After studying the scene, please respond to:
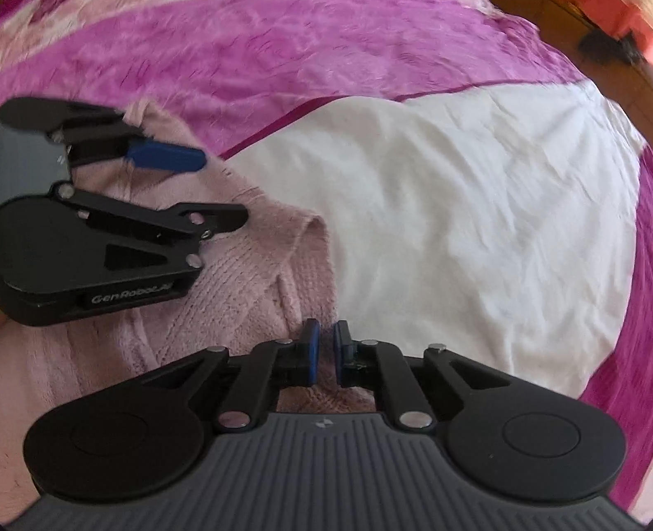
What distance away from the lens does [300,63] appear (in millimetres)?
250

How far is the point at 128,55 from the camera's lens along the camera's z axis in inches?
8.44

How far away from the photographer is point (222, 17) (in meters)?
0.248

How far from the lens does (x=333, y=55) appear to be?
26.3 cm

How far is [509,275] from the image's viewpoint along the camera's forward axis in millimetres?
177

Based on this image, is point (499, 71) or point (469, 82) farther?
point (499, 71)

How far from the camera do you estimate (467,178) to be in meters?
0.208

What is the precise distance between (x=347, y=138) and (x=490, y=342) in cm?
16.2

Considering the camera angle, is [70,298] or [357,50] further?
[357,50]

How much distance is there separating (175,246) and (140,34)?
360mm

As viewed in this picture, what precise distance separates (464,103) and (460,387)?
0.298 metres

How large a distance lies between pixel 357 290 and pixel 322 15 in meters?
0.368

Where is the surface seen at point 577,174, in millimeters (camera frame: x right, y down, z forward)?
(298, -104, 262)

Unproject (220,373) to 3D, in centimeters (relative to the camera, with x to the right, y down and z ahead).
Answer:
(-3.0, 3.0, 7.9)

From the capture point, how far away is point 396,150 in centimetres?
20.3

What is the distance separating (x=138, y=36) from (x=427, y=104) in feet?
1.181

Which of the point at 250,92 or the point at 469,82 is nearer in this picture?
the point at 250,92

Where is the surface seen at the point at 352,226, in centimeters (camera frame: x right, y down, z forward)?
(1.5, -2.2, 17.6)

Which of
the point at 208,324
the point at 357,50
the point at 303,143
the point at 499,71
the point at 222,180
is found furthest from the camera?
the point at 499,71

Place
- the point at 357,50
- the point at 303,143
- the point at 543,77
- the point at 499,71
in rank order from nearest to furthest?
1. the point at 303,143
2. the point at 357,50
3. the point at 499,71
4. the point at 543,77

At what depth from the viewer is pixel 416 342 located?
153 millimetres

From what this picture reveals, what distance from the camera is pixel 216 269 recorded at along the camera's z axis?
151 mm

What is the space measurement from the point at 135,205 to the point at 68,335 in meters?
0.077
